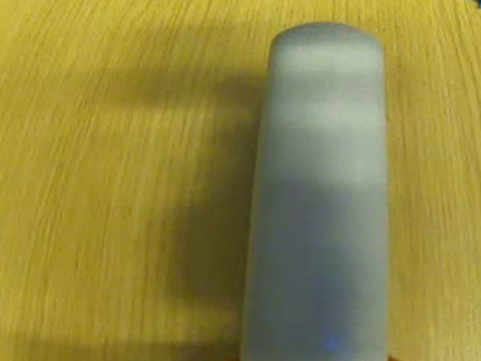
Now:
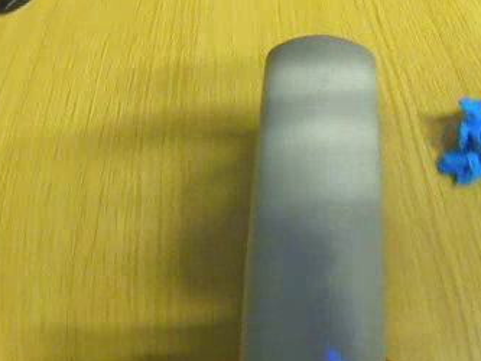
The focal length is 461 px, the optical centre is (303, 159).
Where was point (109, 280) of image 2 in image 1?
[144, 57]
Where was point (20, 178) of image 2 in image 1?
out of view
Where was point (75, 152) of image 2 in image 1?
out of view
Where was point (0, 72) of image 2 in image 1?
out of view
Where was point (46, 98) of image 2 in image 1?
out of view
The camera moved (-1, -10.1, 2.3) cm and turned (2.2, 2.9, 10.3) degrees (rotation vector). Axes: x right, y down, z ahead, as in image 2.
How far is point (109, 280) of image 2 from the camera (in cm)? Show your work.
In image 1: (144, 57)
Lens distortion: too large to triangulate
Estimated depth ≈ 20.1 cm
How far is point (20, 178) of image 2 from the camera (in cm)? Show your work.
In image 1: out of view, so can't triangulate
Estimated depth ≈ 23.4 cm
